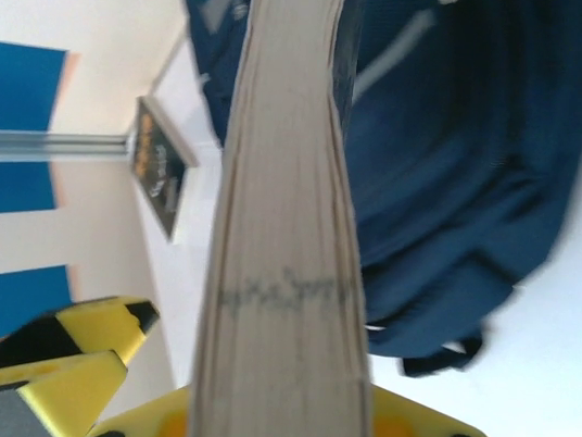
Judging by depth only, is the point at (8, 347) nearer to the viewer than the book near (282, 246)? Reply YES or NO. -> NO
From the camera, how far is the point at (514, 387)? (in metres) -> The camera is 0.261 metres from the point at (514, 387).
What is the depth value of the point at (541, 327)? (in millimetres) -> Roughly 246 millimetres.
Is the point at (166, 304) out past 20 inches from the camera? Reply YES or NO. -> YES
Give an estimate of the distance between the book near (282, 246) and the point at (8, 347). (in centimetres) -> It's about 24.3 centimetres.
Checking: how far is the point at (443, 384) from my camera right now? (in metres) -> Somewhere near 0.301 metres.
